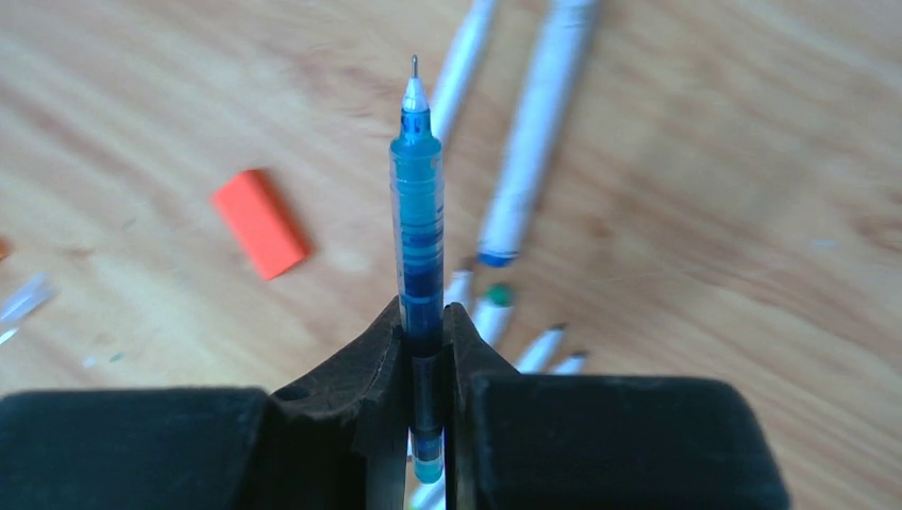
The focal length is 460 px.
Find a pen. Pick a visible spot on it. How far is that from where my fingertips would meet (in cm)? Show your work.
Where the fingertips would meet: at (428, 307), depth ≈ 14.9 cm
Pen: at (562, 47), depth ≈ 17.1 cm
Forward = object depth − fingertip depth = 17.1 − 14.9 = 2.2 cm
Right of the fingertips ≈ 4.9 cm
Down from the fingertips ≈ -9.5 cm
Total distance = √(forward² + right² + down²) = √(2.2² + 4.9² + (-9.5)²) = 10.9 cm
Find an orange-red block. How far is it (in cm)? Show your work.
Pixel: (249, 202)
Opposite edges: (233, 179), (291, 267)
Size in pixels = √((291 − 233)² + (267 − 179)²) = 105 px
Actual size ≈ 5.0 cm
Depth = focal length × actual size / size in pixels = 460 × 5.0 / 105 = 21.9 cm
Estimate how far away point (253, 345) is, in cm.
25.1
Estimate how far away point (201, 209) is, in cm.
24.0
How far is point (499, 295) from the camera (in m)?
0.204
